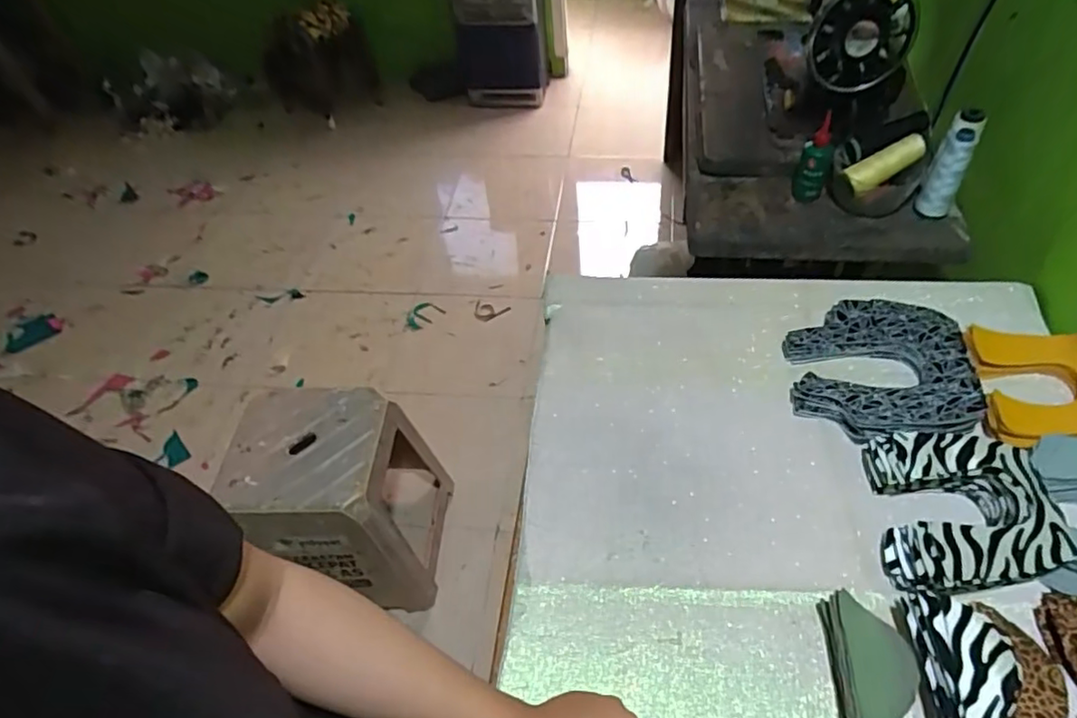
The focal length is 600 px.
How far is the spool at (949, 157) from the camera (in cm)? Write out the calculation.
Edge pixels: (972, 108), (927, 218)
Physical size ≈ 16.3 cm
Size in pixels = √((972 − 927)² + (218 − 108)²) = 119 px
Distance from the camera = focal length × physical size / size in pixels = 600 × 16.3 / 119 = 82.2 cm
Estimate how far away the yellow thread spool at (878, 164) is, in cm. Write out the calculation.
Edge pixels: (848, 184), (926, 143)
Physical size ≈ 12.3 cm
Size in pixels = √((926 − 848)² + (184 − 143)²) = 88 px
Distance from the camera = focal length × physical size / size in pixels = 600 × 12.3 / 88 = 83.9 cm
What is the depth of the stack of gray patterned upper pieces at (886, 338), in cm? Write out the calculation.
Edge pixels: (791, 387), (981, 386)
Physical size ≈ 21.3 cm
Size in pixels = √((981 − 791)² + (387 − 386)²) = 190 px
Distance from the camera = focal length × physical size / size in pixels = 600 × 21.3 / 190 = 67.3 cm
